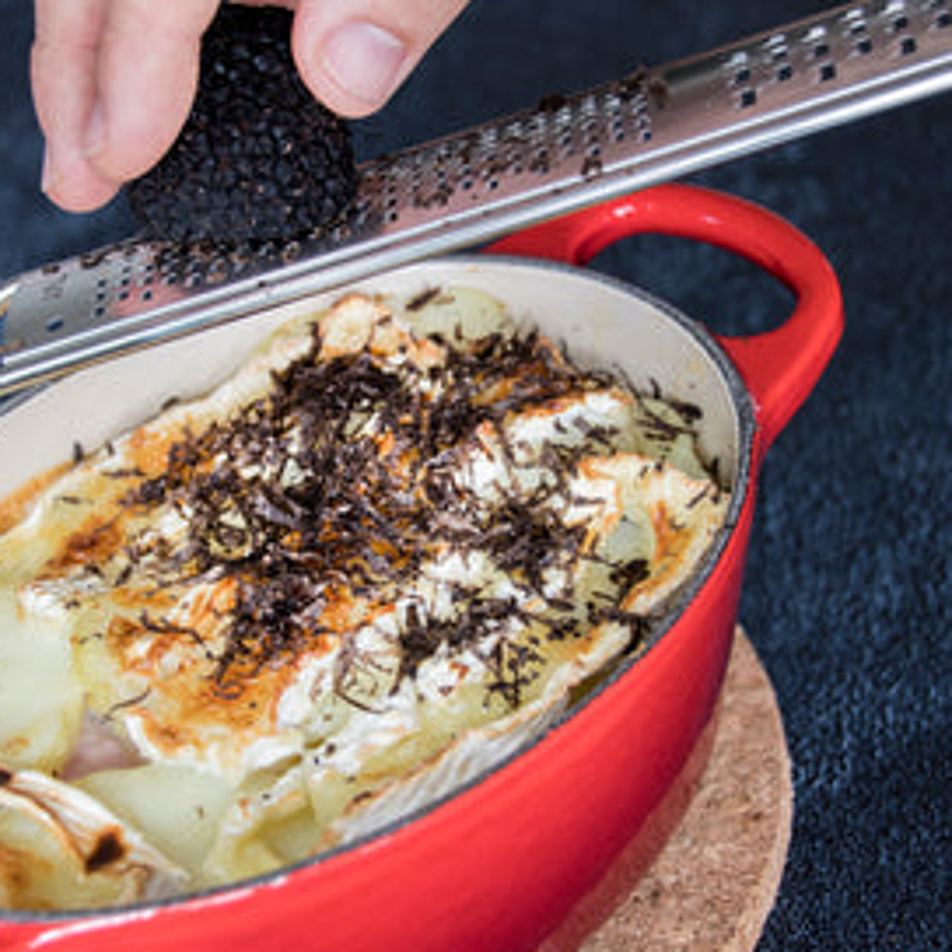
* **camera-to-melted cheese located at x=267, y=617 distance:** 33 centimeters
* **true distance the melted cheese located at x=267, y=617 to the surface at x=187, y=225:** 6 centimeters
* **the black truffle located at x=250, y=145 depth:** 33 centimeters
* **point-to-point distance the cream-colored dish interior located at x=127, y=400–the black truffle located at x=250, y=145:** 5 centimeters
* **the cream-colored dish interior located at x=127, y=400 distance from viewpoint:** 37 centimeters
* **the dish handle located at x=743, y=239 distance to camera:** 36 centimeters
